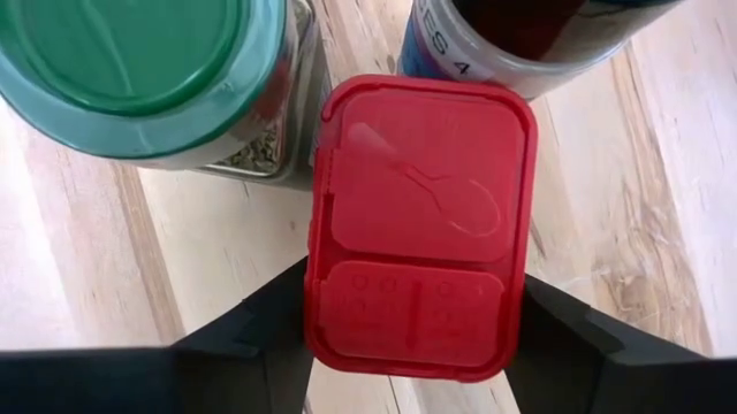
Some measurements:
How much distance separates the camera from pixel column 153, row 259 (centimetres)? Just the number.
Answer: 15.9
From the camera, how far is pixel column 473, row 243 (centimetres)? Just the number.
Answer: 7.8
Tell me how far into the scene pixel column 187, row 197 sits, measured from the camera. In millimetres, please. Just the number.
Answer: 159
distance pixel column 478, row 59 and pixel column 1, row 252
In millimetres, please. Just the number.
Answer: 202
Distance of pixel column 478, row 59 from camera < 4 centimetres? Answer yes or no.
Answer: No.
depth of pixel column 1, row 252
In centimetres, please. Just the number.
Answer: 15.7
